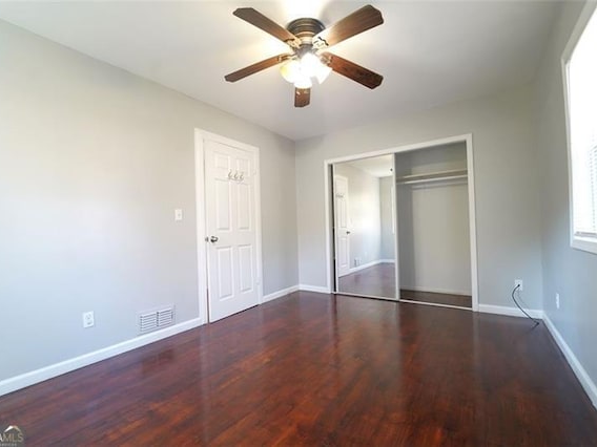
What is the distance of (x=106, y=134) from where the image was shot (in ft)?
8.44

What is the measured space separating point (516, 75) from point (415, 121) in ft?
3.69

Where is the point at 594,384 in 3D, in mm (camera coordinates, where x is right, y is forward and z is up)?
(1727, 1743, -942)

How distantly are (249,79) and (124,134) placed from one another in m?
1.29

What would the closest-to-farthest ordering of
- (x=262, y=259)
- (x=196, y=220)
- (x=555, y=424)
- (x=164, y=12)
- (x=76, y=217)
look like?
1. (x=555, y=424)
2. (x=164, y=12)
3. (x=76, y=217)
4. (x=196, y=220)
5. (x=262, y=259)

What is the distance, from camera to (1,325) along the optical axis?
6.49 feet

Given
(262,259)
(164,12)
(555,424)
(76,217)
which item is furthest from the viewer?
(262,259)

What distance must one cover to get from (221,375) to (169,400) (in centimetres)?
39

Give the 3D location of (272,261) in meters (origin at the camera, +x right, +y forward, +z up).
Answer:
(-0.39, 4.43, -0.58)

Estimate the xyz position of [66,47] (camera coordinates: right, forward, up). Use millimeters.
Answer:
(-1849, 2333, 1404)

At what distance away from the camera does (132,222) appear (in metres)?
2.73

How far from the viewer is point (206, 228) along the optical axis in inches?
134

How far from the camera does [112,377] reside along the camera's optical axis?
219cm

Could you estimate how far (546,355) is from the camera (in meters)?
2.36

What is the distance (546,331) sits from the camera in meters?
2.86

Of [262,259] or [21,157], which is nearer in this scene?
[21,157]

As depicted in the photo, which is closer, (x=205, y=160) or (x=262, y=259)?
(x=205, y=160)

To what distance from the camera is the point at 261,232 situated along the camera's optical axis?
13.8 feet

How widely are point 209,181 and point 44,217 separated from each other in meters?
1.61

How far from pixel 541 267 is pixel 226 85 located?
384 cm

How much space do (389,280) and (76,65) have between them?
5.04m

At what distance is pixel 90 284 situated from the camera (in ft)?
7.98

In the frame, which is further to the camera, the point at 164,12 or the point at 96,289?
the point at 96,289
